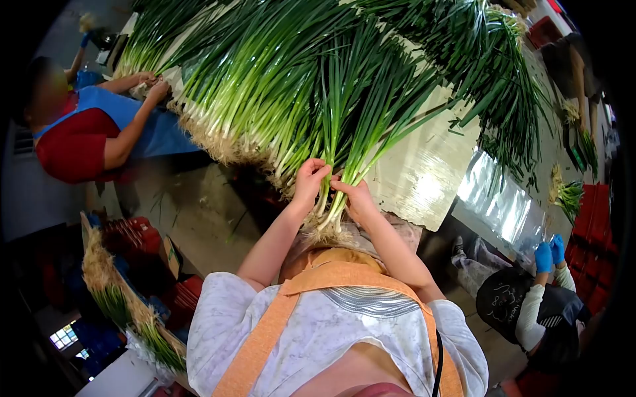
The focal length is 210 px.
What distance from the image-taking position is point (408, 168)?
1.782 feet

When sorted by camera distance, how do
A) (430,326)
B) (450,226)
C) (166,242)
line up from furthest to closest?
(166,242), (450,226), (430,326)

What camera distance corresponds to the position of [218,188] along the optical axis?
1463mm

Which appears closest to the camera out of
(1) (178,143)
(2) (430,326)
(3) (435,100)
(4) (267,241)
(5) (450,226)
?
(2) (430,326)

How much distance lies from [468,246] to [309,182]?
4.939 feet

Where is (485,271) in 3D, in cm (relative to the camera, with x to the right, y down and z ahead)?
(106.4, 45.8, 86.2)

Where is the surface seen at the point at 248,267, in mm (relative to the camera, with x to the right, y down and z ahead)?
(-127, 138, 373)

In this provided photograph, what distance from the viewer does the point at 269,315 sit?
0.688 feet

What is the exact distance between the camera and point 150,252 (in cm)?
150.0

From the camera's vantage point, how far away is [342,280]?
25.5 centimetres

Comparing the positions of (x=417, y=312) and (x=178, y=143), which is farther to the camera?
(x=178, y=143)

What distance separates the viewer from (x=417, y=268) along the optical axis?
1.179 feet

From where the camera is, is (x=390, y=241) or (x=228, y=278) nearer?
(x=228, y=278)

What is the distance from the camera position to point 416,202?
549 mm

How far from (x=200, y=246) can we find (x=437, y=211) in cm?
184.0

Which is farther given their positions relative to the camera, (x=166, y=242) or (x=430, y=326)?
(x=166, y=242)

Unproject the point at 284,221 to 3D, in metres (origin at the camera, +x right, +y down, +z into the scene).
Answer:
(-0.059, 0.049, 0.411)

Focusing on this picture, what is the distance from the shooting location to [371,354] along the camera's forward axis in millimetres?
180

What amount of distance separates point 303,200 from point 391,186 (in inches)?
11.11

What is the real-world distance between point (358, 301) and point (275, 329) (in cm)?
11.3

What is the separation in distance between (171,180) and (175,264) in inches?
30.92

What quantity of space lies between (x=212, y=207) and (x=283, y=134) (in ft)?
4.005

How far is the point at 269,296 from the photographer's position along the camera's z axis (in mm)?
259
